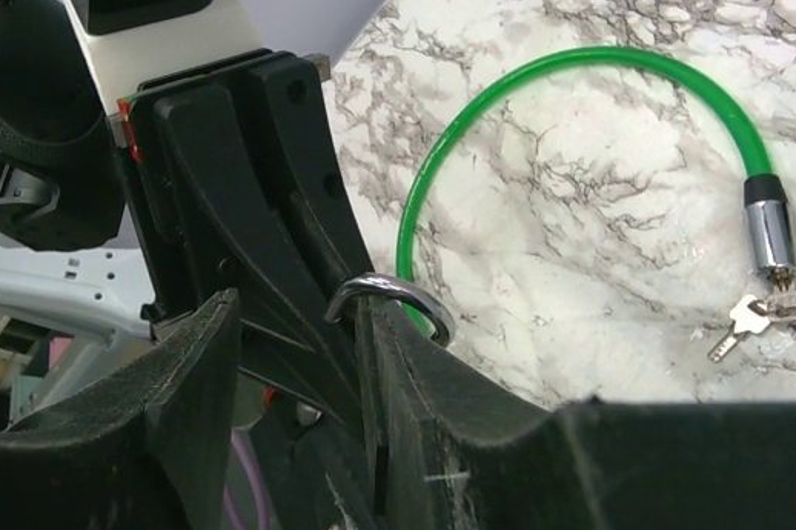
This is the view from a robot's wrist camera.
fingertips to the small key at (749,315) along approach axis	0.09 metres
